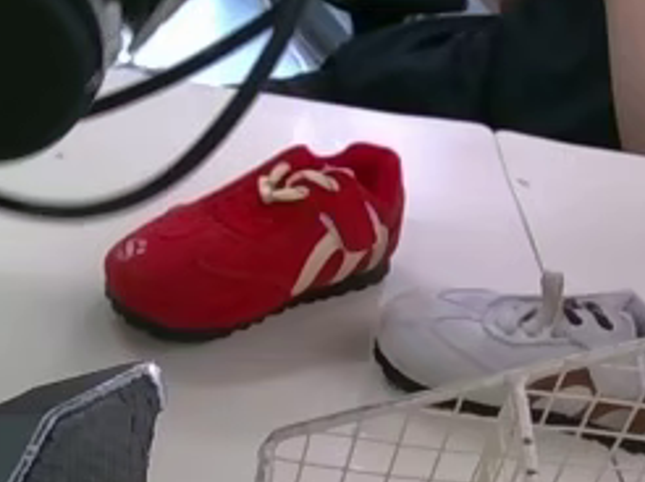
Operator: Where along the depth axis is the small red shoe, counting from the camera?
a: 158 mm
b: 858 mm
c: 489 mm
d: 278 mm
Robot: c
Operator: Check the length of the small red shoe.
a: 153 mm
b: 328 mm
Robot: a
